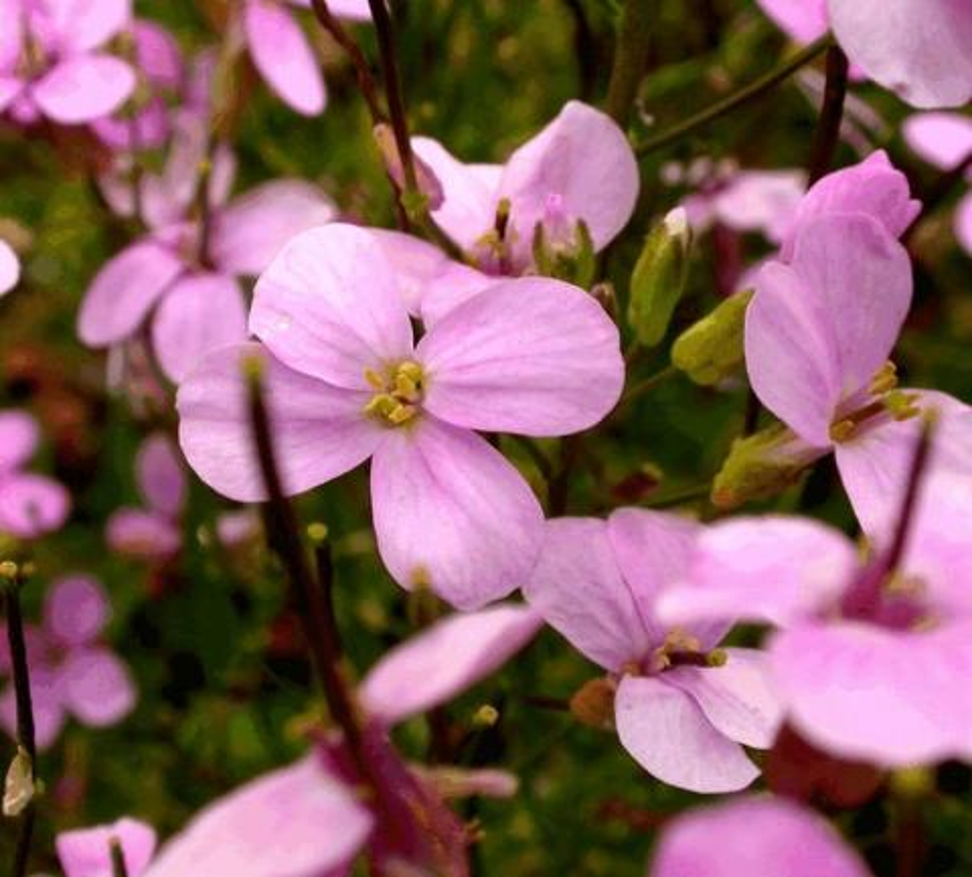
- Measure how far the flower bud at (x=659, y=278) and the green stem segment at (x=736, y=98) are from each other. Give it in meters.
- I'd say 0.014 meters.
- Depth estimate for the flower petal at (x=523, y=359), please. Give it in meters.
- Looks like 0.091 meters.
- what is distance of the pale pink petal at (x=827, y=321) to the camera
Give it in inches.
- About 3.6 inches from the camera.
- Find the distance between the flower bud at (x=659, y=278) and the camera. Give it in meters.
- Looks like 0.097 meters.
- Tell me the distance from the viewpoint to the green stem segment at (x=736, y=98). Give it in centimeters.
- I'd say 10.6 centimeters.
